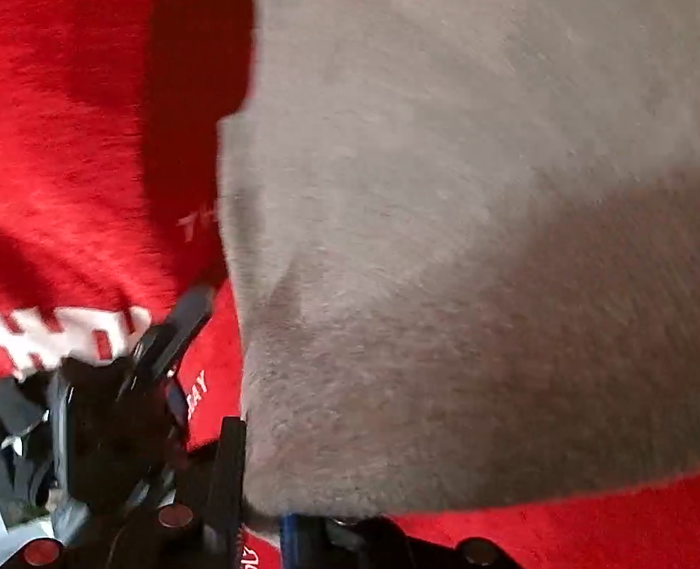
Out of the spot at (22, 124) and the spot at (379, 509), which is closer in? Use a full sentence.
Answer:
Of the spot at (379, 509) and the spot at (22, 124), the one nearer the lens is the spot at (379, 509).
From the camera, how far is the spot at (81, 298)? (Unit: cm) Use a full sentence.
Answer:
In camera coordinates, the spot at (81, 298) has a depth of 42.6 centimeters.
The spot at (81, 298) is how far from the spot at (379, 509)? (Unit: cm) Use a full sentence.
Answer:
The real-world distance between the spot at (379, 509) and the spot at (81, 298) is approximately 46.2 centimeters.
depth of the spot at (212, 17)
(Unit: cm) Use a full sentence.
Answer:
The camera is separated from the spot at (212, 17) by 22.3 centimeters.
